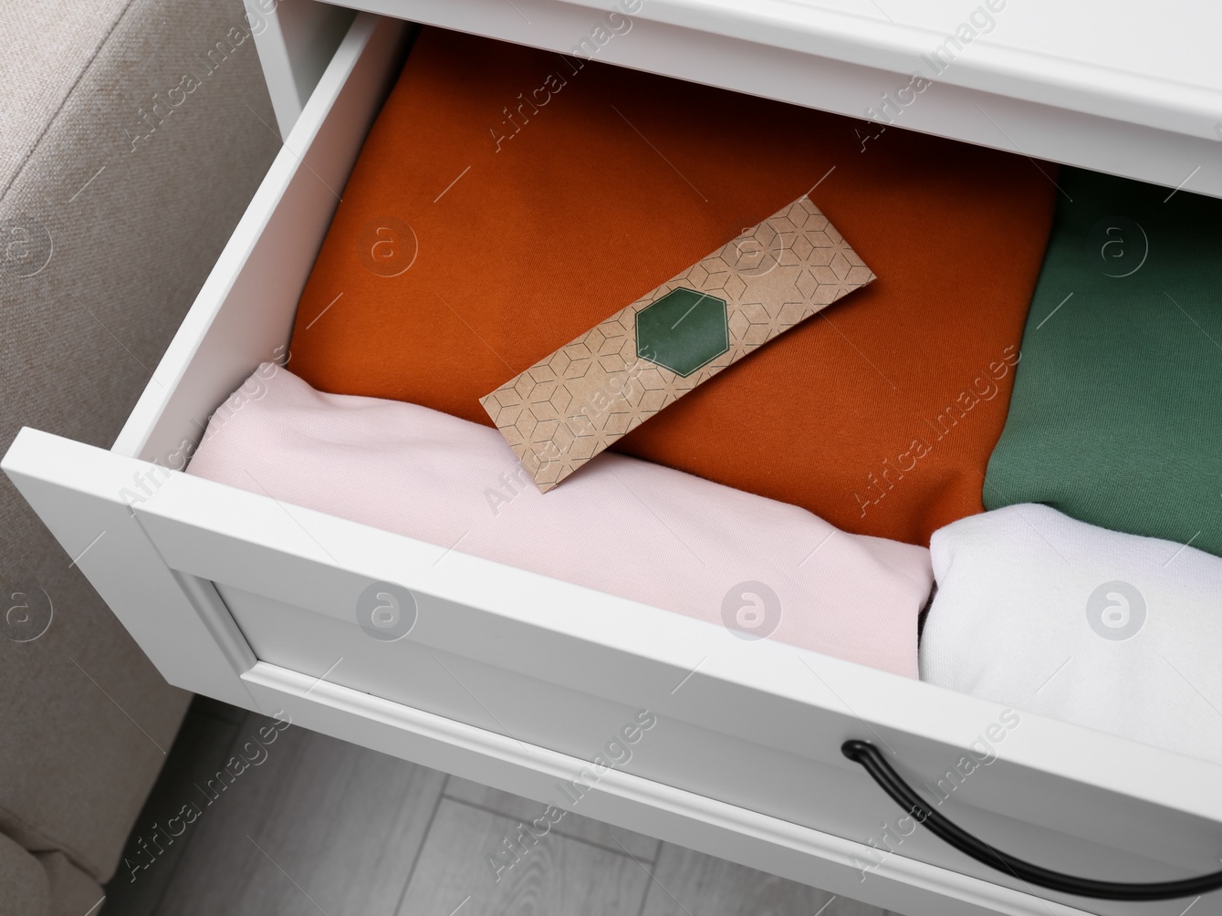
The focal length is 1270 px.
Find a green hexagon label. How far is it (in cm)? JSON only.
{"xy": [683, 331], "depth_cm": 51.2}
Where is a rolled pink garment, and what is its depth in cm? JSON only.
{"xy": [574, 522], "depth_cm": 48.6}
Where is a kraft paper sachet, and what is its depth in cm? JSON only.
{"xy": [672, 341], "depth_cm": 51.0}
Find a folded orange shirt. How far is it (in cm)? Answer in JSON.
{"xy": [634, 210], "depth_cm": 54.7}
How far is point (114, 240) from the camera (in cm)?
58.1
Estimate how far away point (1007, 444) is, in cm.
50.2
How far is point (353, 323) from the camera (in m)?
0.542
